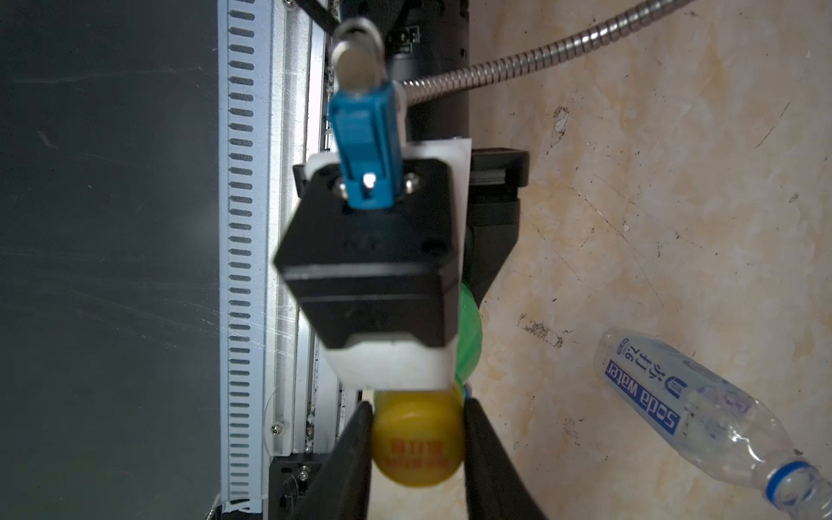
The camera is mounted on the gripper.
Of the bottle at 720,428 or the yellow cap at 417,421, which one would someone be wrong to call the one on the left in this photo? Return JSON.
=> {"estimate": "the bottle"}
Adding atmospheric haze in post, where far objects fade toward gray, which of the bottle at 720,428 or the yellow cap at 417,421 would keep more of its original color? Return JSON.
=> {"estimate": "the yellow cap"}
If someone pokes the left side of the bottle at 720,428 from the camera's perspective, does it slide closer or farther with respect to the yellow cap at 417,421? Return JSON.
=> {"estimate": "farther"}
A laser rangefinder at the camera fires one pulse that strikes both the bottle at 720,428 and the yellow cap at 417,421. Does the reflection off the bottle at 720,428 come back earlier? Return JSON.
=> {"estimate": "no"}
